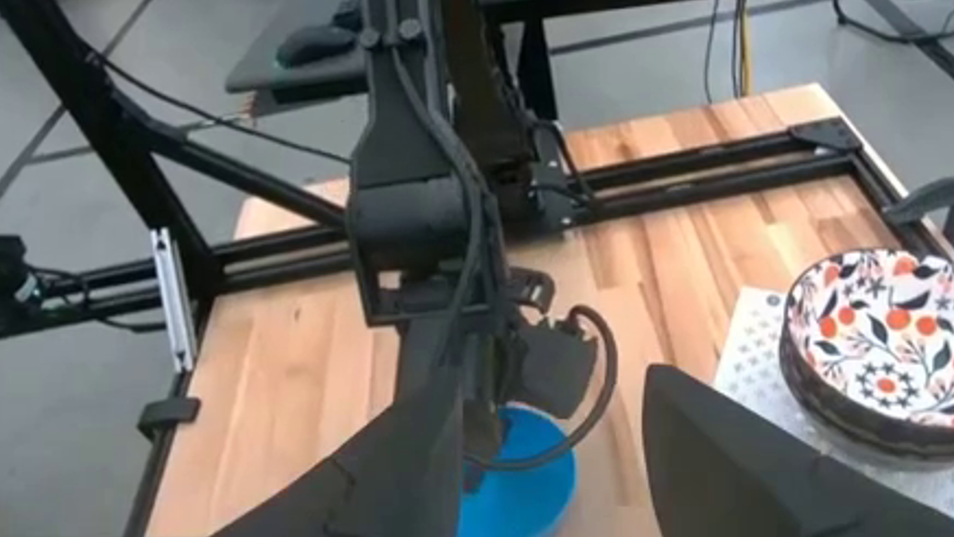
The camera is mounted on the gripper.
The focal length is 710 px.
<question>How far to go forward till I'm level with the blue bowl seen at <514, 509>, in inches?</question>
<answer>13.3</answer>
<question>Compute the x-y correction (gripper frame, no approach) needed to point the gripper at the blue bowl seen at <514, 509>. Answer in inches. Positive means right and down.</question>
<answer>(0.2, 11.6)</answer>
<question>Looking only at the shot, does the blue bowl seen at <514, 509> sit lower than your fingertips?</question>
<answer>yes</answer>
